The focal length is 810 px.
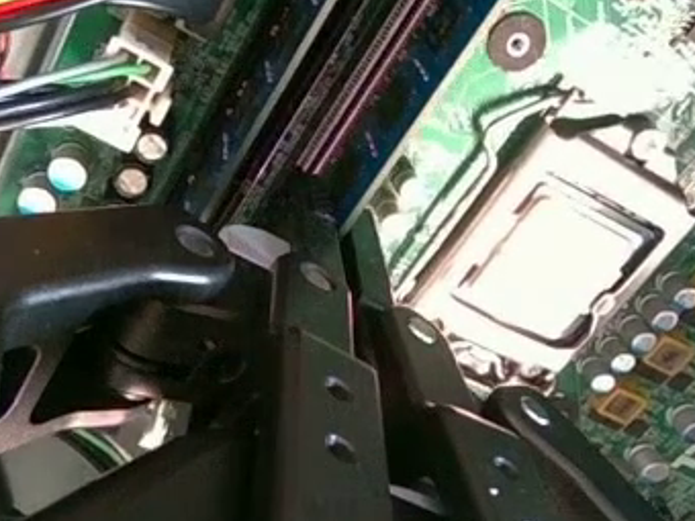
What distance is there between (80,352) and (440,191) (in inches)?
3.84

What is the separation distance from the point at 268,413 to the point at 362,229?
0.072 meters

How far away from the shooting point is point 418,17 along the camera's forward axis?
0.510 ft

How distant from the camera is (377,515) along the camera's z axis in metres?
0.081

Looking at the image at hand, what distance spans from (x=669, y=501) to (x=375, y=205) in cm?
14.1

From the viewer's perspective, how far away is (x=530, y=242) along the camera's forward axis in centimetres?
18.9

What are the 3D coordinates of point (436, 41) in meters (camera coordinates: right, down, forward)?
(0.016, -0.040, 0.153)

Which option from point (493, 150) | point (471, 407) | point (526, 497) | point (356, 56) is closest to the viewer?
point (526, 497)

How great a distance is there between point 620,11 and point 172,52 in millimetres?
89

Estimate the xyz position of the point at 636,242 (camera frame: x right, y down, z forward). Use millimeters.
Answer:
(66, -4, 193)

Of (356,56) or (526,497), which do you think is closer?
(526,497)

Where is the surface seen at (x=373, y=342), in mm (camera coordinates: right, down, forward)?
(4, 13, 129)

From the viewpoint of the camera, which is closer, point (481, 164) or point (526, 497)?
point (526, 497)

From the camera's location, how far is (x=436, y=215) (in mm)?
186

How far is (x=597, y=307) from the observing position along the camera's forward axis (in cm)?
20.1

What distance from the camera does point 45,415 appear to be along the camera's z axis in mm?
106

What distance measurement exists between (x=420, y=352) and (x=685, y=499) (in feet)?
0.545

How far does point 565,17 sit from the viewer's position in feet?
0.550

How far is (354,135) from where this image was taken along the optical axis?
16.4 cm

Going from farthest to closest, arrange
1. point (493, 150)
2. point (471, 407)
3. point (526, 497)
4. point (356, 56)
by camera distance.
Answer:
1. point (493, 150)
2. point (356, 56)
3. point (471, 407)
4. point (526, 497)

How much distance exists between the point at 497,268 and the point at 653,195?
1.46 inches

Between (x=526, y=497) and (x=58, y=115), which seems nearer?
(x=526, y=497)

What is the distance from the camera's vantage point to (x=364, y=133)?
0.532 feet
